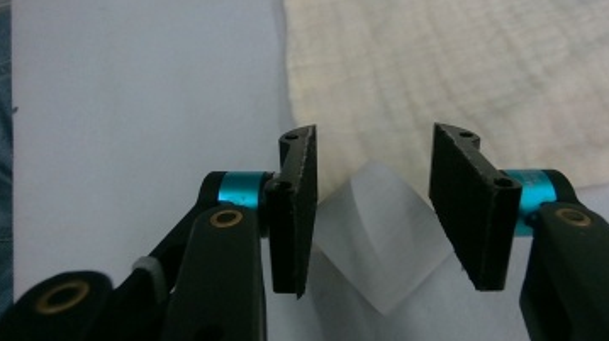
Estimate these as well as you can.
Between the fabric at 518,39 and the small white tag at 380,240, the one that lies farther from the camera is the fabric.
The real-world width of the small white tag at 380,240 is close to 3.8 cm.
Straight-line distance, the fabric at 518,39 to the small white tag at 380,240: 9.6 cm.
